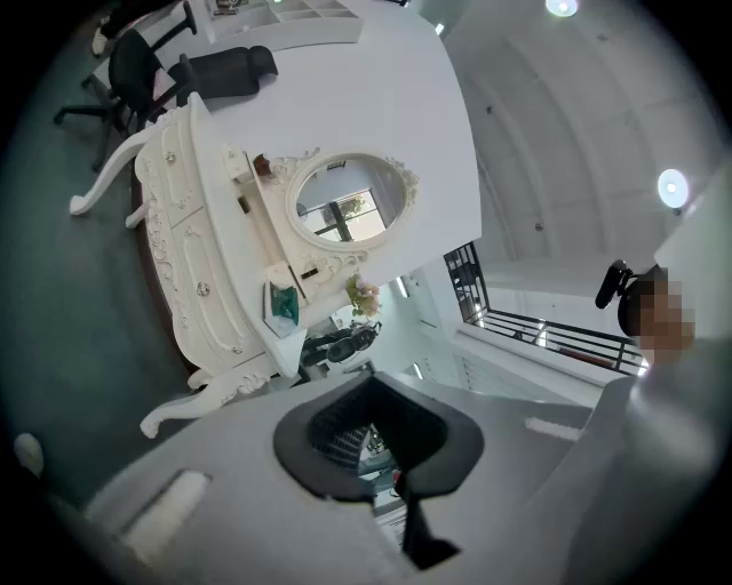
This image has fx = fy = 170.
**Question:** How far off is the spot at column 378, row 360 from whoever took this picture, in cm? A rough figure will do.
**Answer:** 390

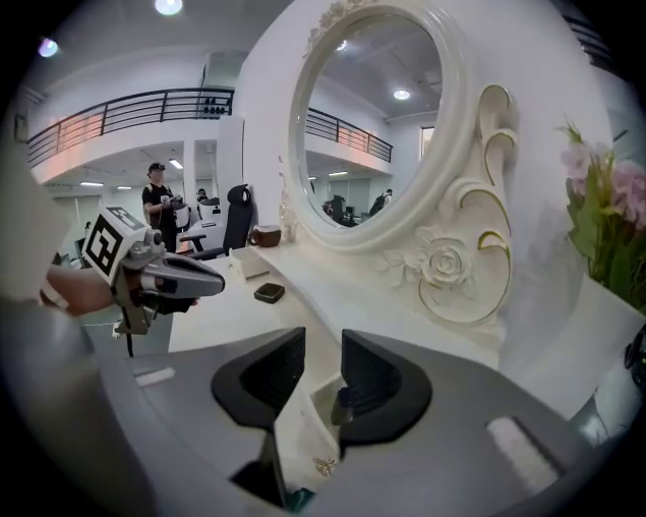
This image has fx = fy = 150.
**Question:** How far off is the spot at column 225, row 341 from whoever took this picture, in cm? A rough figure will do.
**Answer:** 26

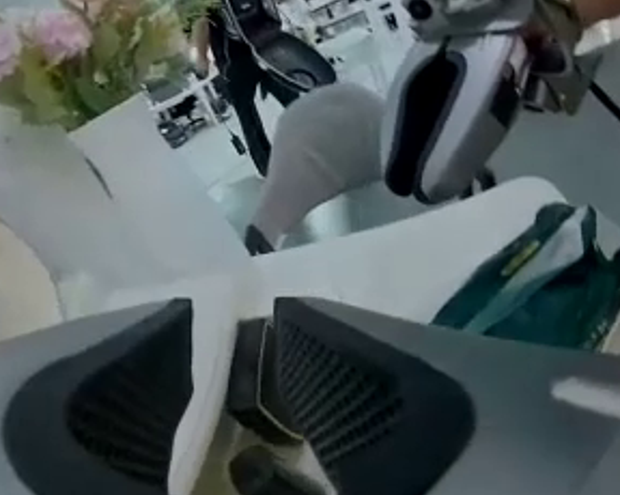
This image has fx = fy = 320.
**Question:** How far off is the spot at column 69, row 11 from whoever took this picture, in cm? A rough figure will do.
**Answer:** 14

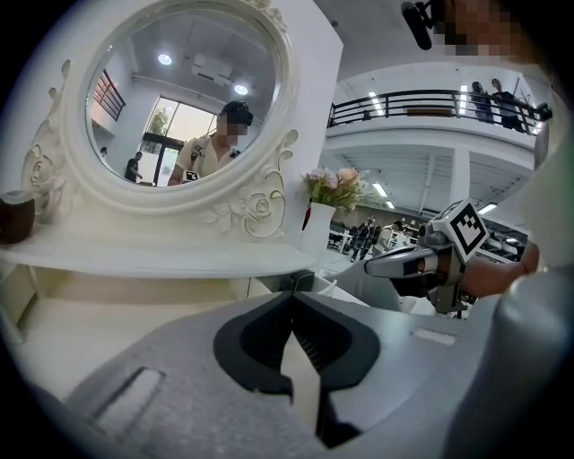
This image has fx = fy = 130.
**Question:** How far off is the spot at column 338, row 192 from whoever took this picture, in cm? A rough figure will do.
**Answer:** 37

